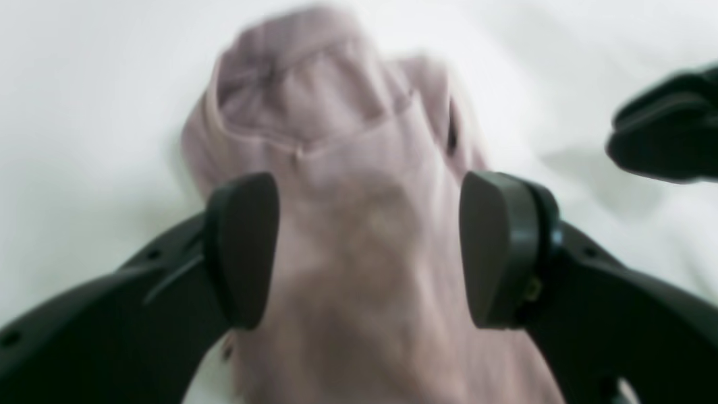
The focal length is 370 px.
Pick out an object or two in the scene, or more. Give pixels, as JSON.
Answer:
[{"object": "cloth", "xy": [352, 173]}]

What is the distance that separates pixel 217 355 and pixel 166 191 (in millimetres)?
102

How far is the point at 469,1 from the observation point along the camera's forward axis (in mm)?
256

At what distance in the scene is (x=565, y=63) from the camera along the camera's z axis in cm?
24.5

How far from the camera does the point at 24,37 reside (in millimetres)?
273

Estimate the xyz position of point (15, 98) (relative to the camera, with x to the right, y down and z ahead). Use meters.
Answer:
(-0.231, -0.069, 0.260)

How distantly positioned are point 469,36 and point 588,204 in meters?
0.136

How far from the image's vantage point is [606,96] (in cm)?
23.7

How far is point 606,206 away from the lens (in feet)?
0.730

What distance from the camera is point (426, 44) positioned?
249mm

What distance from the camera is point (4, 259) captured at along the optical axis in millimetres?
227

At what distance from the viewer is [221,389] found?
0.641 ft

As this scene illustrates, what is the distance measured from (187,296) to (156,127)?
198mm

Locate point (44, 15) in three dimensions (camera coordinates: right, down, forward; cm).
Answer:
(-22.4, -13.3, 27.6)

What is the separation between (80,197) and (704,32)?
425 millimetres
